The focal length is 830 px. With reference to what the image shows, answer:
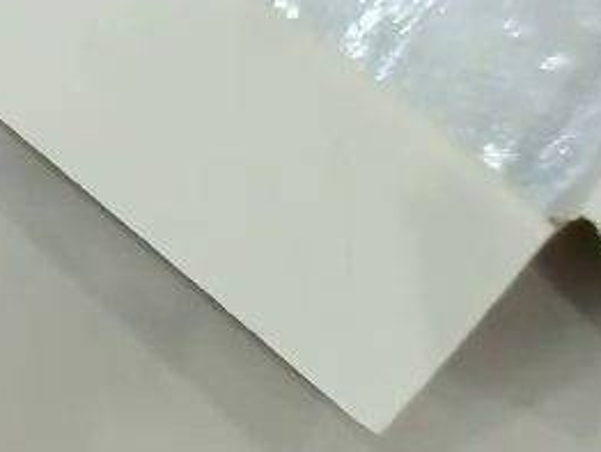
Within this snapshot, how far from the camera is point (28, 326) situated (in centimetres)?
43.1

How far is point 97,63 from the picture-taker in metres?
0.406

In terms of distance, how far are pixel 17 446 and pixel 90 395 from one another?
48 millimetres

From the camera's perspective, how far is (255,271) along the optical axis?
15.45 inches

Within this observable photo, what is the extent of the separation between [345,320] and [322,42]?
0.421 feet

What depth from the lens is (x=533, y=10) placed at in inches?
19.90

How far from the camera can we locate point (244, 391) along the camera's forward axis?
1.406 feet

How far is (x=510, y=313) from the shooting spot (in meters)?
0.452

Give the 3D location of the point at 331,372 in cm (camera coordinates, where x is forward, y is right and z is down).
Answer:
(38.6, 1.5, 6.8)

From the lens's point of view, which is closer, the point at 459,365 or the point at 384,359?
the point at 384,359

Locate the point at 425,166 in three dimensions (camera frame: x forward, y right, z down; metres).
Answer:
(0.374, 0.057, -0.027)

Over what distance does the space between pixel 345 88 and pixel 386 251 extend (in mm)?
76

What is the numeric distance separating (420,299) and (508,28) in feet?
0.698

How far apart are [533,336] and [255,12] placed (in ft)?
0.746

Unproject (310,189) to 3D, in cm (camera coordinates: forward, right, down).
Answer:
(38.6, 0.5, -1.7)

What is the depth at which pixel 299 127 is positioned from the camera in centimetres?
38.6

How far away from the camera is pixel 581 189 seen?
0.395m

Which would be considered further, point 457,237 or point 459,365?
point 459,365

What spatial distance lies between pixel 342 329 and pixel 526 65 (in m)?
0.217

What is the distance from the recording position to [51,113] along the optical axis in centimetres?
41.3
